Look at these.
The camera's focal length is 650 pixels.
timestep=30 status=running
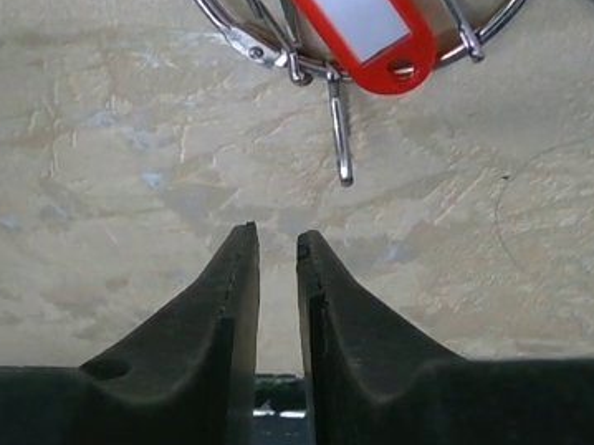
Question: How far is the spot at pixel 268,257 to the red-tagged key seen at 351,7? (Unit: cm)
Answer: Approximately 11.0 cm.

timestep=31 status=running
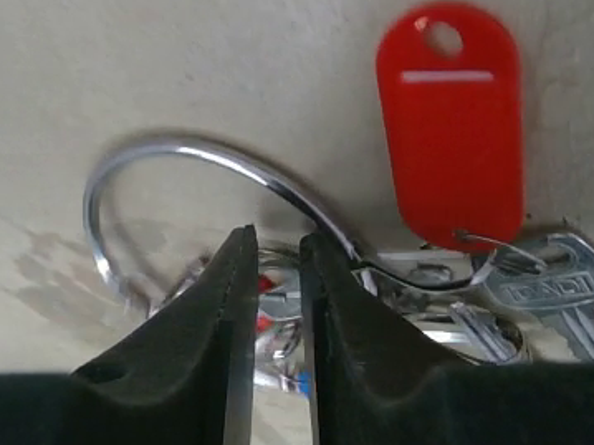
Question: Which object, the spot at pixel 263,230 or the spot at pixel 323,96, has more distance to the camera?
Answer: The spot at pixel 263,230.

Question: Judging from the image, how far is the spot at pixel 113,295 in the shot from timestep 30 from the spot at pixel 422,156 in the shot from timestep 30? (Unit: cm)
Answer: Approximately 15.4 cm.

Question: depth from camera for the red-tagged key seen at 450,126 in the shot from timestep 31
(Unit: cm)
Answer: Approximately 10.5 cm.

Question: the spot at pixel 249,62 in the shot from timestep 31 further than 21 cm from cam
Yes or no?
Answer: No.

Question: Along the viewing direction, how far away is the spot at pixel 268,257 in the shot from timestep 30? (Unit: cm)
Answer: Approximately 23.4 cm.

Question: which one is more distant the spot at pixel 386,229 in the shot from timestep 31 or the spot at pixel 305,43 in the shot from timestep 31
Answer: The spot at pixel 386,229 in the shot from timestep 31.

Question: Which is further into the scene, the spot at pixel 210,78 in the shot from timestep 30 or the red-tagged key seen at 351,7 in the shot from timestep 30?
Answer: The spot at pixel 210,78 in the shot from timestep 30.

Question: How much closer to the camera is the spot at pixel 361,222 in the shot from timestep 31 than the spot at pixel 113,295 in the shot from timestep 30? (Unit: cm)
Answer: 13.7 cm.

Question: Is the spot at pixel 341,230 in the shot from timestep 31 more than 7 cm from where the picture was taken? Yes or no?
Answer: Yes.

